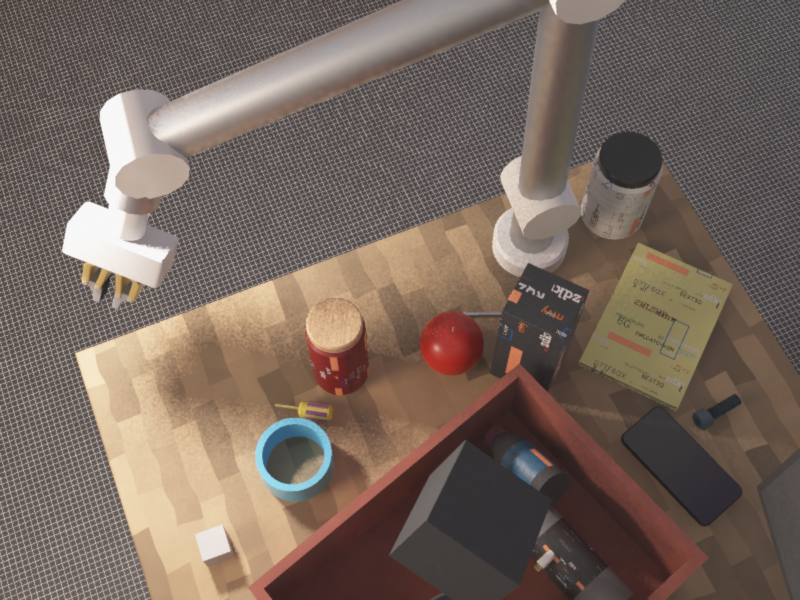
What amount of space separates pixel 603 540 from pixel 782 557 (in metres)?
0.21

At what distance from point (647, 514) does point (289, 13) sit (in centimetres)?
194.1

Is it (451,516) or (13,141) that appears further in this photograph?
(13,141)

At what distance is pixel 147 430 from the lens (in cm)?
132.4

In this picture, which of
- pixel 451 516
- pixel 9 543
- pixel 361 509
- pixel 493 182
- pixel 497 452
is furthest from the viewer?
pixel 493 182

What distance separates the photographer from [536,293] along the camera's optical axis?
3.911 ft

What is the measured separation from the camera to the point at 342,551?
125.3 cm

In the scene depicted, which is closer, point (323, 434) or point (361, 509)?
point (361, 509)

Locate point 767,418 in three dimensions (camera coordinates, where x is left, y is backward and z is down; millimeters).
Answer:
(-468, -1327, 151)

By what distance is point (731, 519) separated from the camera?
1.27 m

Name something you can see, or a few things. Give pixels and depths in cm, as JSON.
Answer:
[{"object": "phone", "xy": [681, 466], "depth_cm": 129.1}, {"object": "jar", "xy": [337, 346], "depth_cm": 120.9}]

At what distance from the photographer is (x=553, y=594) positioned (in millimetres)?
1230

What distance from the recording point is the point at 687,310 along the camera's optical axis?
138.1 cm

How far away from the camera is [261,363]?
1363mm

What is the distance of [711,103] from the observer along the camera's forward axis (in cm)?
260.1

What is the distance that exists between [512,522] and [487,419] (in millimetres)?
214

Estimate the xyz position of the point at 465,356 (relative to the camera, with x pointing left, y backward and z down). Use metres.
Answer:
(-0.082, -1.298, 0.070)

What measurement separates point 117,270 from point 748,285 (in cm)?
165.1
